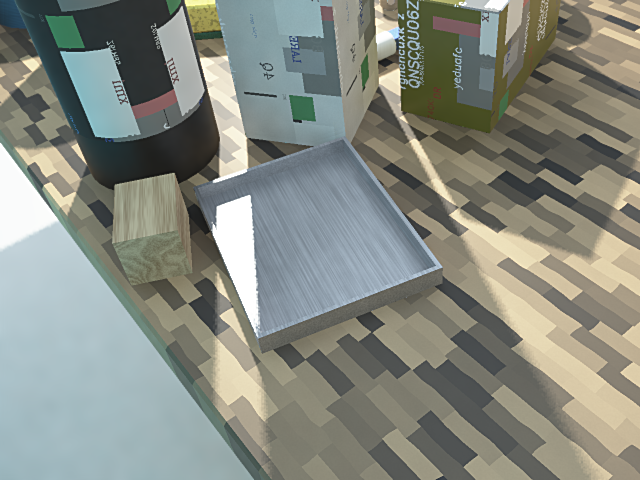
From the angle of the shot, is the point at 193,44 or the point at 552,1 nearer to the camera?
the point at 193,44

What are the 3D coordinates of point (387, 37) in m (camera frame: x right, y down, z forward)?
(0.049, -0.146, 0.506)

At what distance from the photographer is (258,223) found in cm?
40.2

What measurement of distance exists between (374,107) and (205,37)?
0.564ft

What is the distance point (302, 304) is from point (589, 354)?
13.8 centimetres

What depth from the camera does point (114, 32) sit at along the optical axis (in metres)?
0.363

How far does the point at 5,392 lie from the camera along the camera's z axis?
3.933 ft

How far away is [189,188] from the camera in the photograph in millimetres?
435

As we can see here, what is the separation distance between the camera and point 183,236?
0.378 m

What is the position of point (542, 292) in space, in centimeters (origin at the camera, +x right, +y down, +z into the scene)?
(11.0, 2.6, 34.9)

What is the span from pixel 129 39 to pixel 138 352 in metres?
0.936

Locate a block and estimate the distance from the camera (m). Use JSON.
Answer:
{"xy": [151, 229], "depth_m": 0.363}

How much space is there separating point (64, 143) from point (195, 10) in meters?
0.150

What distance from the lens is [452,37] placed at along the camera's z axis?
16.08 inches

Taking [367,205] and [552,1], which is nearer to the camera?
[367,205]

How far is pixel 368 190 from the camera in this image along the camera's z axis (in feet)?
1.350

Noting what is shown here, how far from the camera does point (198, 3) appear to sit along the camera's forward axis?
547 millimetres

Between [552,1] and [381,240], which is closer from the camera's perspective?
[381,240]
